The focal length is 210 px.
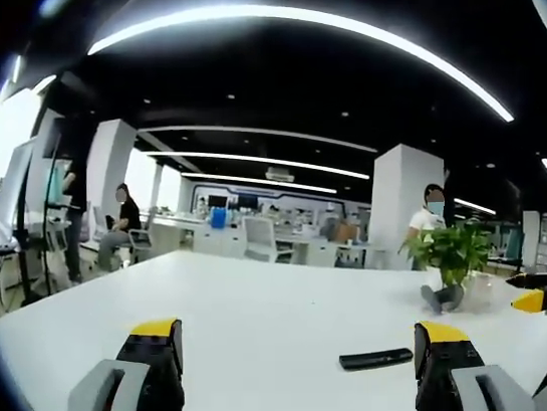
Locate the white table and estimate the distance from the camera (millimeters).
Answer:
[252,299], 582 millimeters

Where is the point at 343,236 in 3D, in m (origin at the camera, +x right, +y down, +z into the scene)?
(1.026, 0.456, 2.972)

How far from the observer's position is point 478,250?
0.46 meters

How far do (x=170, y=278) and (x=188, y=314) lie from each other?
0.26 metres

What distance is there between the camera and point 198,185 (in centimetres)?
456.2

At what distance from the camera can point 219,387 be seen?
21.2 cm

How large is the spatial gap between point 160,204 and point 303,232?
335.9 centimetres

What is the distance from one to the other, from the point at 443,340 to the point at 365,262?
3224mm

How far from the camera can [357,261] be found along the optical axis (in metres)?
3.10

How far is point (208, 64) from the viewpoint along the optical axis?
1.94 m

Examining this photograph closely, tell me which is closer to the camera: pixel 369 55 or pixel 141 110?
pixel 369 55

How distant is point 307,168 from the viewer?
4454mm

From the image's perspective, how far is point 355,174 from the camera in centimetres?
432.7

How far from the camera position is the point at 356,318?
1.581ft

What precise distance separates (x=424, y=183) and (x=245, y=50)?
314.0 cm

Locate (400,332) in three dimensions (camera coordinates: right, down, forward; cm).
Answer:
(30.2, 30.9, 38.0)

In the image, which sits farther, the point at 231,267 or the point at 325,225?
the point at 325,225

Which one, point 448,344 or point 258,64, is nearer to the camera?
point 448,344
